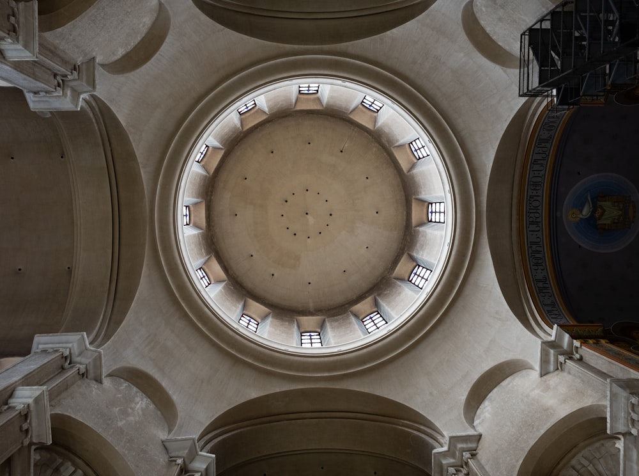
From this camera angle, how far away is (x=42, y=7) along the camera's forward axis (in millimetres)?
7391

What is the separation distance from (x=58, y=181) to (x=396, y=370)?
928 centimetres

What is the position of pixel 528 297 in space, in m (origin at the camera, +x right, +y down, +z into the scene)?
(4.78, 1.35, 10.88)

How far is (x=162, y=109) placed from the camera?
35.7 ft

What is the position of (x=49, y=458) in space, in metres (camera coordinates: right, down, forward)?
(-4.71, 3.84, 8.32)

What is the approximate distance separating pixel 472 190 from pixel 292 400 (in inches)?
268

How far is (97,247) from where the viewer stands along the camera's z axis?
440 inches

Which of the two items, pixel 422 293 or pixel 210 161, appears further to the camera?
pixel 210 161

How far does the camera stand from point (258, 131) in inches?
676

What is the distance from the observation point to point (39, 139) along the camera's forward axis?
34.8ft

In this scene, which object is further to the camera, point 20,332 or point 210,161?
point 210,161

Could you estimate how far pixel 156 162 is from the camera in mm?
11242

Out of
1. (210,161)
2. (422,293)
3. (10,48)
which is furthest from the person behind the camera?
(210,161)

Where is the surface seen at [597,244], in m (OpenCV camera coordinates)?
(6.51, 0.14, 11.17)

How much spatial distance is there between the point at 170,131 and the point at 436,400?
354 inches

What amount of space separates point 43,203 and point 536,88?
1062 cm

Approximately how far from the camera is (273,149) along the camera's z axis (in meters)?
17.3

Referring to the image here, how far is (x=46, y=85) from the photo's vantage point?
777cm

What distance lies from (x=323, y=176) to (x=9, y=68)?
11.9 m

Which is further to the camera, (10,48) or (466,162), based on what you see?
(466,162)

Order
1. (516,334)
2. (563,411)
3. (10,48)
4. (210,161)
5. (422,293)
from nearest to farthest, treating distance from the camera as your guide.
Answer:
(10,48) → (563,411) → (516,334) → (422,293) → (210,161)

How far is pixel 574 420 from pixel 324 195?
11.4 metres

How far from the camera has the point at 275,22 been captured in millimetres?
10375
